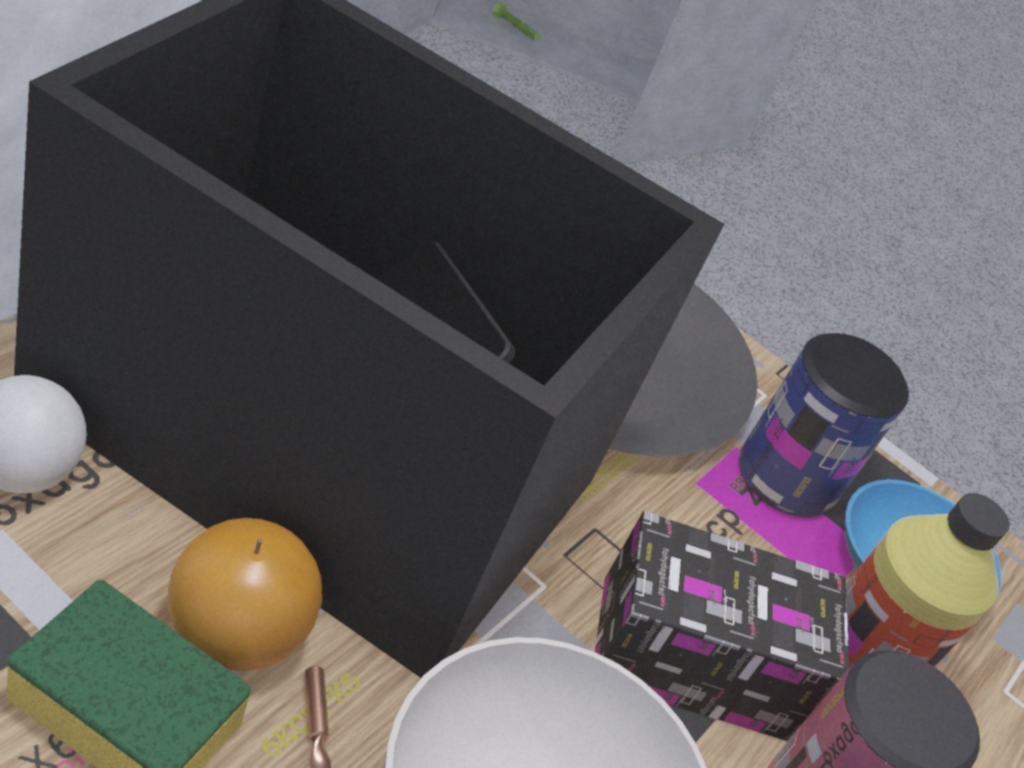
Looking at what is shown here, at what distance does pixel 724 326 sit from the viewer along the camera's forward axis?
99.5 centimetres

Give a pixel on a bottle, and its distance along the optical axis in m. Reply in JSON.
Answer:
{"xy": [926, 582], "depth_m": 0.737}

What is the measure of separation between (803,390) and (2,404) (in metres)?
0.474

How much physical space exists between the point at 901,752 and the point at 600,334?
251 mm

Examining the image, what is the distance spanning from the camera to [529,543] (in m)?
0.760

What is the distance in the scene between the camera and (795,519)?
0.904 meters

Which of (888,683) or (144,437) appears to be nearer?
(888,683)

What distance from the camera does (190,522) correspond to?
759 millimetres

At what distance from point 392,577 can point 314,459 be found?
75mm

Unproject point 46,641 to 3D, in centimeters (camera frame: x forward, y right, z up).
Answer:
(64.2, -22.3, -12.3)

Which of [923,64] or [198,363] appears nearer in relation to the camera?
[198,363]

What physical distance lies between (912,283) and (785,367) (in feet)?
6.045

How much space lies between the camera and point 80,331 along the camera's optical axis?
0.720m

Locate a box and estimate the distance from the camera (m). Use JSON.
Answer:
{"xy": [724, 626], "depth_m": 0.729}

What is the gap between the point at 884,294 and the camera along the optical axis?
8.809 feet

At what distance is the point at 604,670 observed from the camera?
693mm

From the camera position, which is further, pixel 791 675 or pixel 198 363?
pixel 791 675

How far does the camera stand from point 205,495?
0.742 meters

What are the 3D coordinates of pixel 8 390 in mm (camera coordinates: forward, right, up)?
(707, -266, -3)
